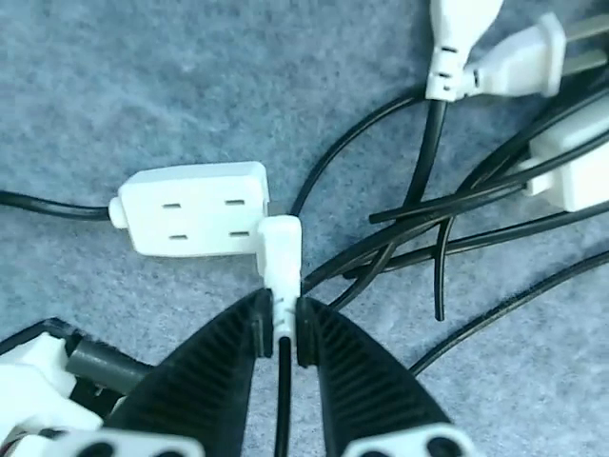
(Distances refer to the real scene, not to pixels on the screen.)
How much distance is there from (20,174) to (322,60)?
0.391ft

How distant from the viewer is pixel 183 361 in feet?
0.32

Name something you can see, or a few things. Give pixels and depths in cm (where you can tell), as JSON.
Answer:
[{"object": "white outlet socket", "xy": [190, 209], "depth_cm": 14.6}, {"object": "white two-prong plug", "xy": [282, 249], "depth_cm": 13.2}, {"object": "tangled black cords", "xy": [428, 228]}]

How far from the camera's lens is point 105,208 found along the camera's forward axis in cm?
16.5

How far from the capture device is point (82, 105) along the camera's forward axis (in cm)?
14.9

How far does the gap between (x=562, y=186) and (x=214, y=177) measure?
112 mm

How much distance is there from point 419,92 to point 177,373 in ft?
0.37

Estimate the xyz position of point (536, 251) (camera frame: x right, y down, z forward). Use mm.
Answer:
(92, 9, 177)

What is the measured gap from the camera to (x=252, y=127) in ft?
0.50

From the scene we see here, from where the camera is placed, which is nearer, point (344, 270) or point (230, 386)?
point (230, 386)

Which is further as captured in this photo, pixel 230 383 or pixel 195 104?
pixel 195 104

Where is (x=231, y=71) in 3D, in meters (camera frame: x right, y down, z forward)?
(-0.027, -0.053, 0.144)

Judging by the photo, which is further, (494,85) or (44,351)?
(44,351)

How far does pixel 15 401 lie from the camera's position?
16.9 centimetres

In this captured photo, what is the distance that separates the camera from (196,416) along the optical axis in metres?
0.08

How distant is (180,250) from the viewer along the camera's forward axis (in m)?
0.15

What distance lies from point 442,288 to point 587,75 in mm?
87

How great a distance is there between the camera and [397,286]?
7.31 inches
